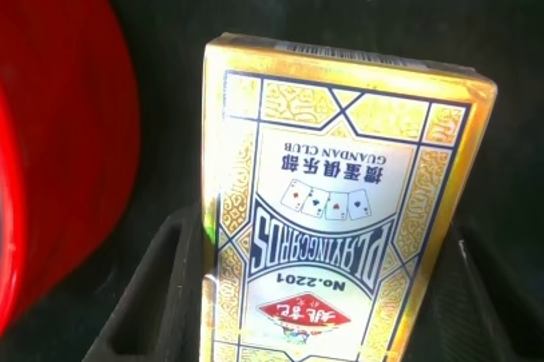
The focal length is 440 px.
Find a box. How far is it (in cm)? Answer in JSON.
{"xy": [344, 128], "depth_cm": 10.2}
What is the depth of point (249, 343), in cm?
13.8
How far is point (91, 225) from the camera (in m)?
0.12
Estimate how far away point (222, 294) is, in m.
0.13
